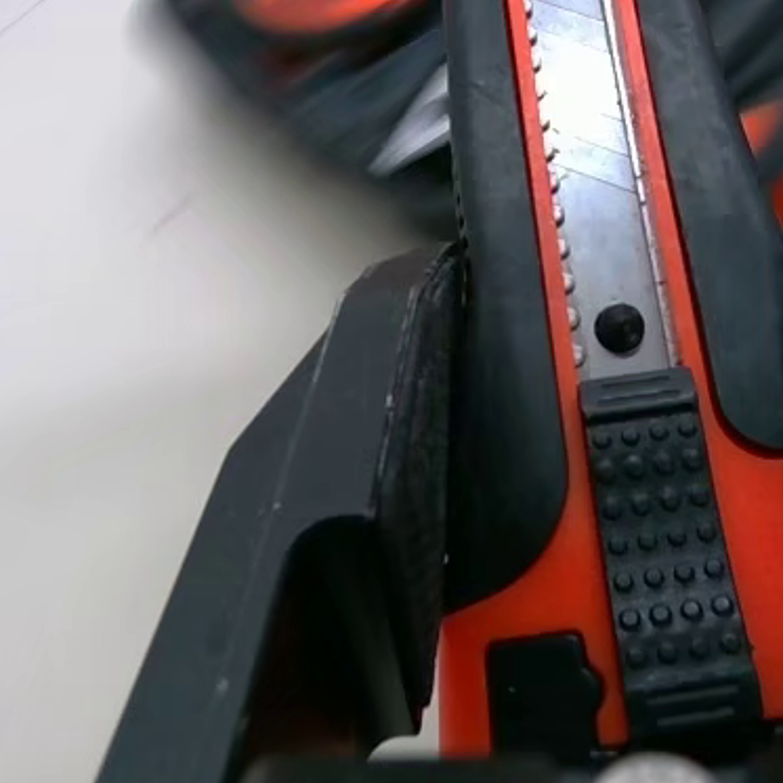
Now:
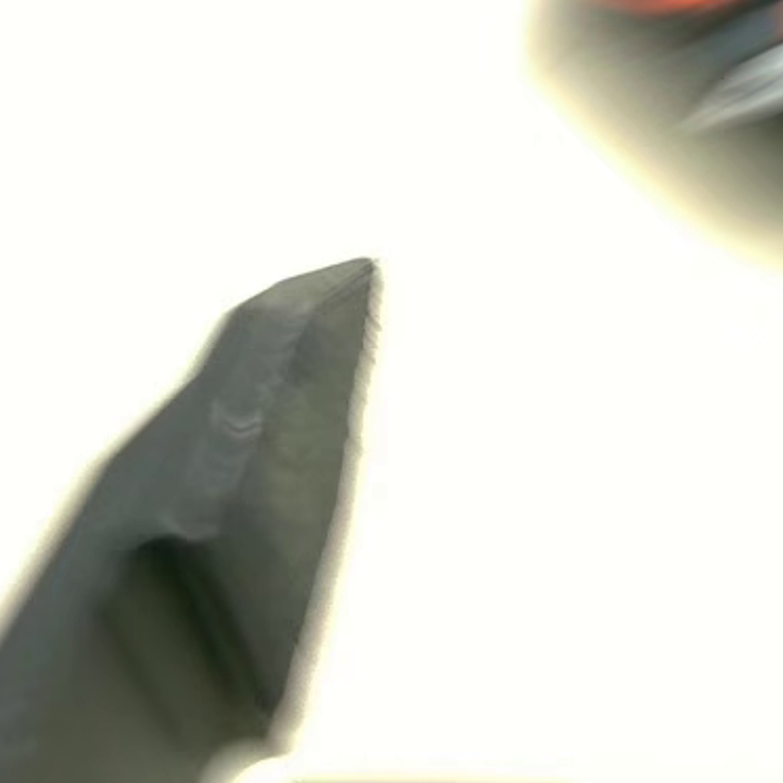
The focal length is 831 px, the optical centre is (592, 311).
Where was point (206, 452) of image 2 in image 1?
on the gripper
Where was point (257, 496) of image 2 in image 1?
on the gripper
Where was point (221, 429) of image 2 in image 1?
on the gripper
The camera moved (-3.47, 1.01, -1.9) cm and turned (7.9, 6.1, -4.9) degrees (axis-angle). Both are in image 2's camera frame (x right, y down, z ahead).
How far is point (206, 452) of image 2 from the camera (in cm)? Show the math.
Match in image 1: it moves with the camera, so can't triangulate
Estimated depth ≈ 6.2 cm
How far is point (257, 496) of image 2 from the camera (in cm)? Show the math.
Match in image 1: it moves with the camera, so can't triangulate
Estimated depth ≈ 6.3 cm
